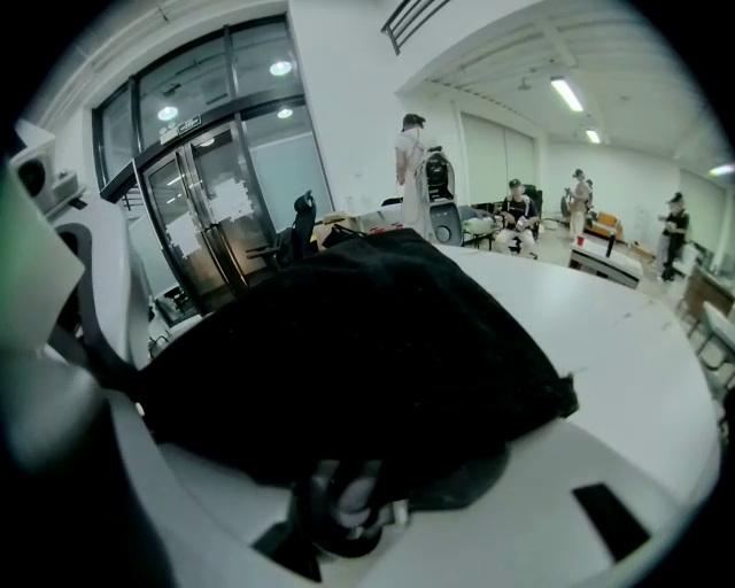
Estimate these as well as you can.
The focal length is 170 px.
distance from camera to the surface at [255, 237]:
2.07 m
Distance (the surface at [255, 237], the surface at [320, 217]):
0.96 m
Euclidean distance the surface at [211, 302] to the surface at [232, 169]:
1.94 m
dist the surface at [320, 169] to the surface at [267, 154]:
0.76 m
